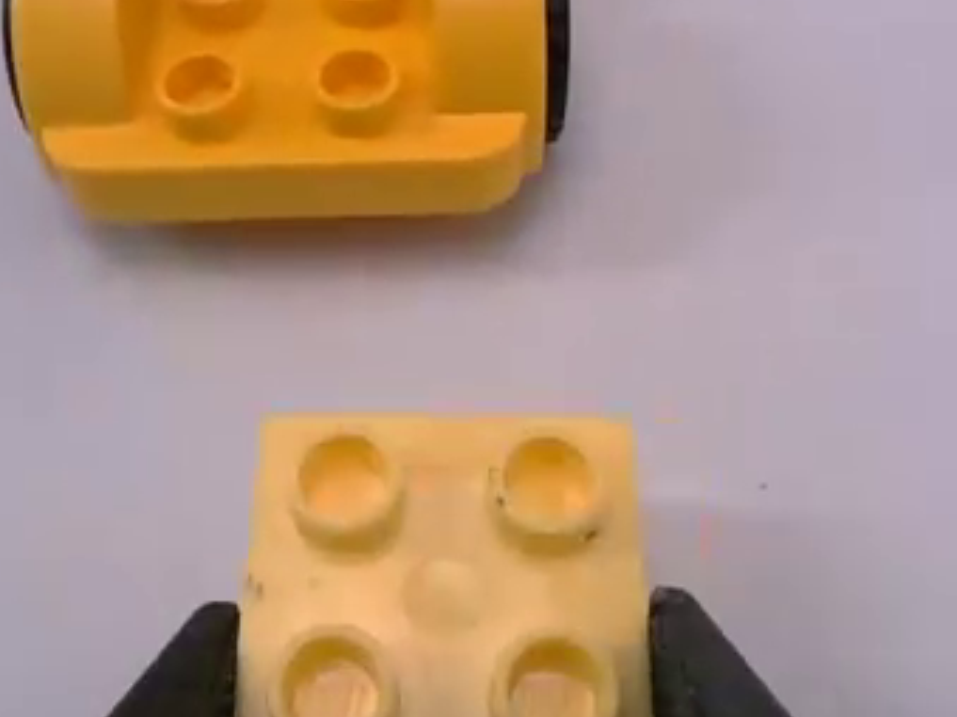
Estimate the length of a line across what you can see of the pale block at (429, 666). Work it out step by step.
Physical size ≈ 3.1 cm
Edges: (238, 666), (650, 666)
Apparent size = 650 - 238 = 412 px
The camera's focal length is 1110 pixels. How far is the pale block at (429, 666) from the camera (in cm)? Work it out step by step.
Distance from the camera = focal length · physical size / apparent size = 1110 · 3.1 / 412 = 8.4 cm
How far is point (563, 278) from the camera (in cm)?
12.8
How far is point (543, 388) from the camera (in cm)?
12.0
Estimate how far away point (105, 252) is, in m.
0.132
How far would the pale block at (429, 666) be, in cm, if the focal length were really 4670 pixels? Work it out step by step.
Distance from the camera = focal length · physical size / apparent size = 4670 · 3.1 / 412 = 35.1 cm
